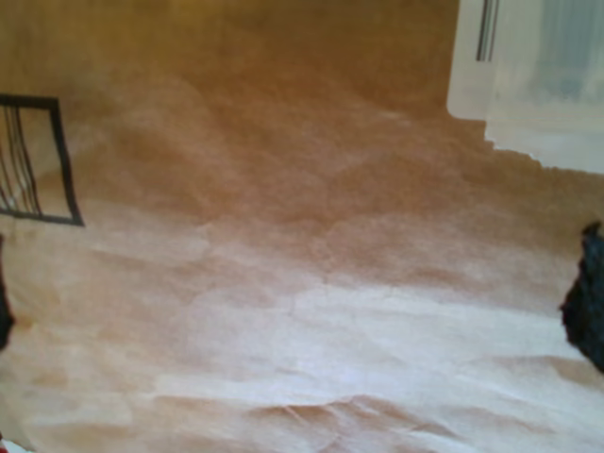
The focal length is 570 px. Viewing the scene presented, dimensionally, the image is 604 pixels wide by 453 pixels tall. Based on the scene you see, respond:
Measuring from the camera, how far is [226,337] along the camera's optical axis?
0.187 metres

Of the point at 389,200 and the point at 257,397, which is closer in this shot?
the point at 389,200

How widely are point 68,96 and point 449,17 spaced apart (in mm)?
96

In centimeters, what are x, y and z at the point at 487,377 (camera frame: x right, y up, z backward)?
(5.4, -4.3, -16.8)

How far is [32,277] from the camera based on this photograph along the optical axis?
0.643 ft

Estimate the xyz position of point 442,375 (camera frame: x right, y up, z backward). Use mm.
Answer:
(43, -43, -173)

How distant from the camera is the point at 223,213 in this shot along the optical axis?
15.1 cm

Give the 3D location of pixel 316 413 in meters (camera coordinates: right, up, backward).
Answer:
(0.006, -0.068, -0.213)

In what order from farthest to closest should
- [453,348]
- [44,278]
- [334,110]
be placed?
1. [44,278]
2. [453,348]
3. [334,110]

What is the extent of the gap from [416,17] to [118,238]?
0.334 ft

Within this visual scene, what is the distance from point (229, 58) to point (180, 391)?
5.57 inches

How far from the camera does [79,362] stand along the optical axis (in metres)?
0.230

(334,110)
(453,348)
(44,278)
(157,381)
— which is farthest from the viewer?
(157,381)

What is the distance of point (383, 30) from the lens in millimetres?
123

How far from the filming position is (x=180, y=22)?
13.5cm

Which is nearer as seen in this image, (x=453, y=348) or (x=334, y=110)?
(x=334, y=110)

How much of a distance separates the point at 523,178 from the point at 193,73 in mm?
79

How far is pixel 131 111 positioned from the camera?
0.146 metres

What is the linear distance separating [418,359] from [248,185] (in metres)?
0.073

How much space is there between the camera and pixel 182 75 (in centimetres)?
13.8

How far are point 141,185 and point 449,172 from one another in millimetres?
80

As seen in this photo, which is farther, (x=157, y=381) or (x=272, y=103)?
(x=157, y=381)

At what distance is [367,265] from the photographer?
14.5cm
